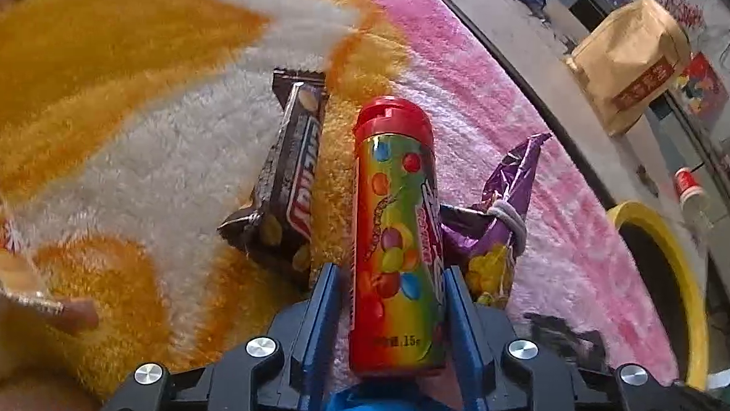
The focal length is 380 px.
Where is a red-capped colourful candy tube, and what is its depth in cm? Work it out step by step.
Pixel: (396, 235)
Endpoints: (354, 237), (441, 237)
Size in pixels = 441 - 354 = 87 px
Physical size ≈ 2.7 cm
Depth = focal length · physical size / size in pixels = 380 · 2.7 / 87 = 11.8 cm
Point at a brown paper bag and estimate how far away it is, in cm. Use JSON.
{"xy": [633, 62], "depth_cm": 57.2}
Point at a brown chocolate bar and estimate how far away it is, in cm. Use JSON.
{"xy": [291, 185], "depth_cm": 11.2}
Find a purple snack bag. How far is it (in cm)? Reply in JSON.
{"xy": [500, 223], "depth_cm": 12.6}
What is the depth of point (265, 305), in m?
0.11
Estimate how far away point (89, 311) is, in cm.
6.7
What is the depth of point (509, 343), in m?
0.08
